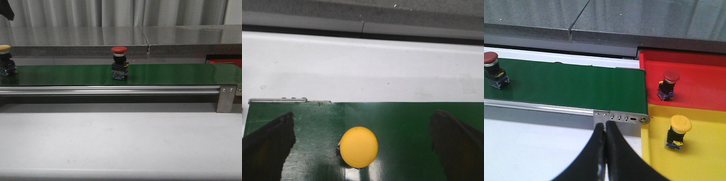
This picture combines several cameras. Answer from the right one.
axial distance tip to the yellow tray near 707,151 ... 214 millimetres
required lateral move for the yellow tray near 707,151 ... right
